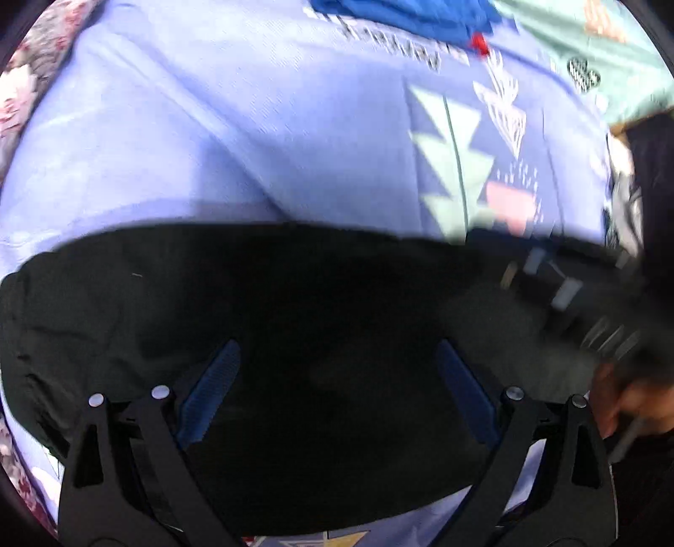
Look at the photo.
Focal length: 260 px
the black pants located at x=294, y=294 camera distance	13.6cm
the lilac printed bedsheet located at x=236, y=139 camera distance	12.0cm
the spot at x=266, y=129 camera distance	12.3cm
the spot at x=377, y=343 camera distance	13.6cm
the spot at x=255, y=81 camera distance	11.9cm
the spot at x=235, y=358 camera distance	10.6cm
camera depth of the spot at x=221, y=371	9.2cm
